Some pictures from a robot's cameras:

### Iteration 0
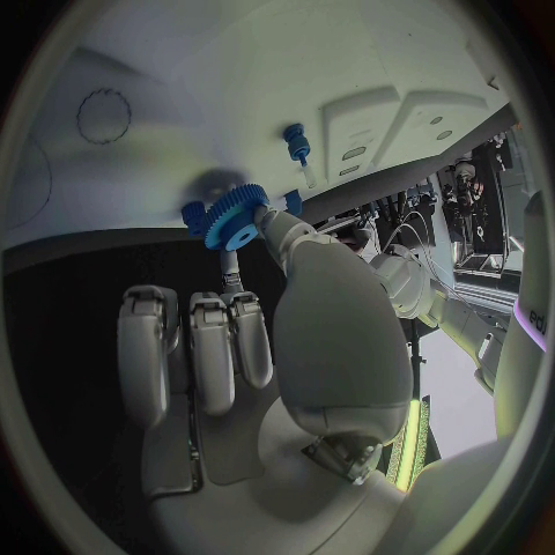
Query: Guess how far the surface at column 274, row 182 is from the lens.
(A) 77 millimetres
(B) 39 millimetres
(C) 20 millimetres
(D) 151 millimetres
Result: (D) 151 millimetres

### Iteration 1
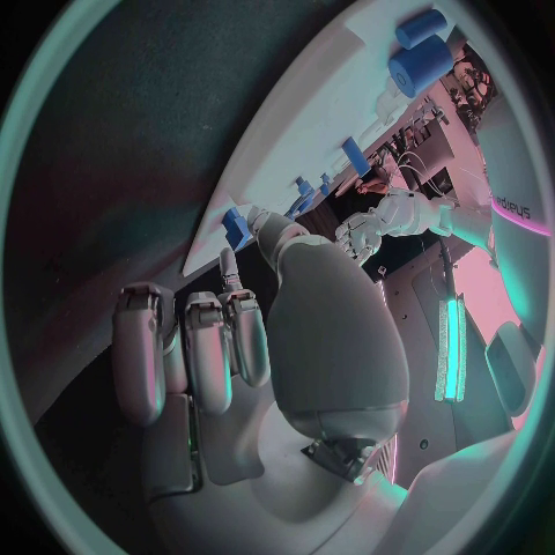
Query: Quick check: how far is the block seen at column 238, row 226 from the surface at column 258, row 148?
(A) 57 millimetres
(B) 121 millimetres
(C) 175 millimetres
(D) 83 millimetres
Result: (A) 57 millimetres
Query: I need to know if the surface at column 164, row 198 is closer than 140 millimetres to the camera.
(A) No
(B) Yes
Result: (B) Yes
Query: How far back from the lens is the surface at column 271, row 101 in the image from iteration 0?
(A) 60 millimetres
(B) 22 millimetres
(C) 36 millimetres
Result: (A) 60 millimetres
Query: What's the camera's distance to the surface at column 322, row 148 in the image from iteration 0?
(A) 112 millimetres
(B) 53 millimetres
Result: (A) 112 millimetres
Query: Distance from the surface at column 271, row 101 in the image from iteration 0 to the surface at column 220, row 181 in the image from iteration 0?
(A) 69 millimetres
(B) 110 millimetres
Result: (A) 69 millimetres
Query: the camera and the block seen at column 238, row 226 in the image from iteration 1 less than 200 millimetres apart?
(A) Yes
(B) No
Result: (A) Yes
